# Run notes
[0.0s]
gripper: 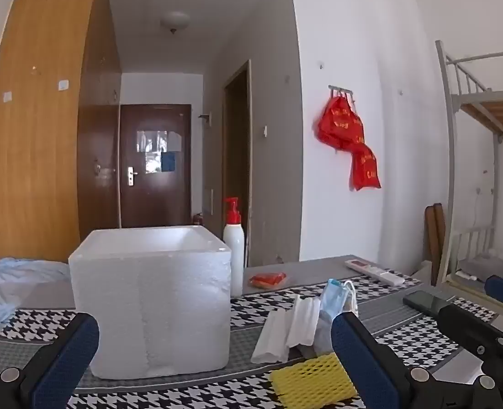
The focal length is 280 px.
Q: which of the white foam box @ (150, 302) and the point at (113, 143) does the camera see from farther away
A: Probably the point at (113, 143).
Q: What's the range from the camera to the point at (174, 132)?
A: About 3.86 m from the camera.
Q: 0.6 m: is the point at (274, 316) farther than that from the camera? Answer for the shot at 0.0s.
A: No.
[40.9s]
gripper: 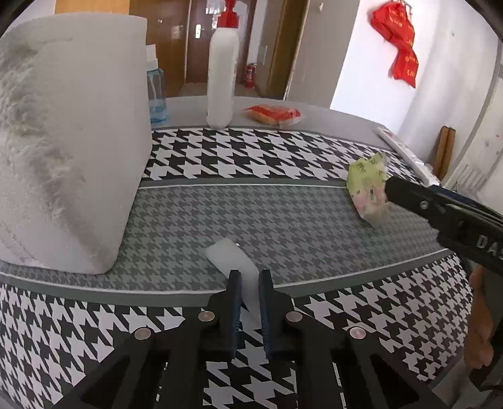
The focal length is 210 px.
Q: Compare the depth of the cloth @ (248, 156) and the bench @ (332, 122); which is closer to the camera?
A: The cloth sits closer.
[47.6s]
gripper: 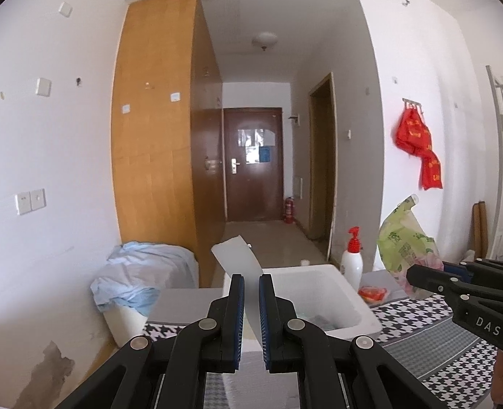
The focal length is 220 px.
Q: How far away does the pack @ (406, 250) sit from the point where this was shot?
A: 0.16 m.
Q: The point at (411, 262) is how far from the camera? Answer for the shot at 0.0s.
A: Roughly 2.15 m from the viewpoint.
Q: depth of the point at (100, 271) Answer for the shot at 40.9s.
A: Roughly 0.11 m.
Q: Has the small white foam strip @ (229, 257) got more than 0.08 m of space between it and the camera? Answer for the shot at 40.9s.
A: Yes.
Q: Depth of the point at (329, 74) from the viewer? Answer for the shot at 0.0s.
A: It's roughly 1.66 m from the lens.
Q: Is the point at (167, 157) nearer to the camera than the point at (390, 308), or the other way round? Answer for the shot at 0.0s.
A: That would be the point at (390, 308).
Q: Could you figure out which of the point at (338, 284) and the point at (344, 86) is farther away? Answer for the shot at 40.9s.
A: The more distant is the point at (344, 86).
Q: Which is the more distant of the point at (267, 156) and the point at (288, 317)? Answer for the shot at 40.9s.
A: Looks like the point at (267, 156).
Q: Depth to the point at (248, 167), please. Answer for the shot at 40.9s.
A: I'd estimate 0.22 m.
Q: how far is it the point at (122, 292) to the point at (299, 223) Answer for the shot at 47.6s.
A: Looks like 2.96 m.
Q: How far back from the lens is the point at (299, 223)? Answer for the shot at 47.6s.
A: Somewhere near 3.53 m.
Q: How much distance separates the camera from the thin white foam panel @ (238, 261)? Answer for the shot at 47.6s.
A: It's roughly 0.13 m from the lens.
